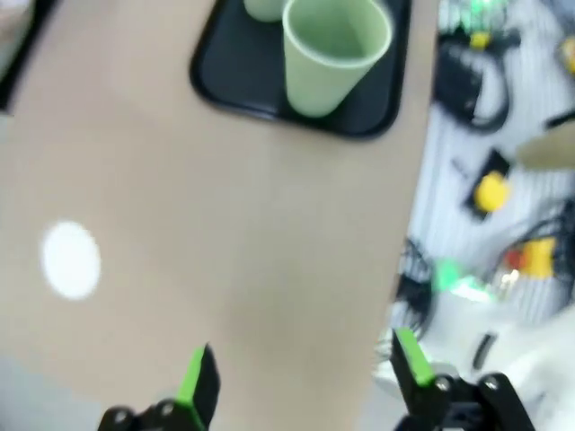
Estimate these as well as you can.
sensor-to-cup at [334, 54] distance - 32.8 centimetres
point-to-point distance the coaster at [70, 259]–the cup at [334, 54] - 41.6 centimetres
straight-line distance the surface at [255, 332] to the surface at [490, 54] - 71.5 centimetres
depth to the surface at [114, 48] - 36.4 centimetres
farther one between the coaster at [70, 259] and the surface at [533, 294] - the surface at [533, 294]
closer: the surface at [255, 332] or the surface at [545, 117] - the surface at [255, 332]
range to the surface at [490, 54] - 54.9 centimetres
